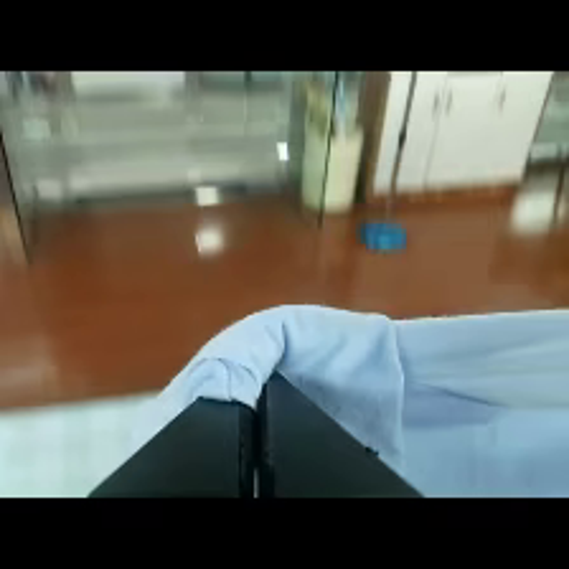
(1) Compute the depth of pixel (77, 455) in camera coordinates.
[A] 44.7 cm
[B] 87.9 cm
Solution: [B] 87.9 cm
(2) Camera-to-pixel (39, 481) range?
[A] 56.7 cm
[B] 83.8 cm
[C] 25.9 cm
[D] 38.3 cm
Solution: [B] 83.8 cm
(3) Please give distance of pixel (39, 481) from pixel (77, 455).
[A] 6.2 cm
[B] 2.9 cm
Solution: [A] 6.2 cm
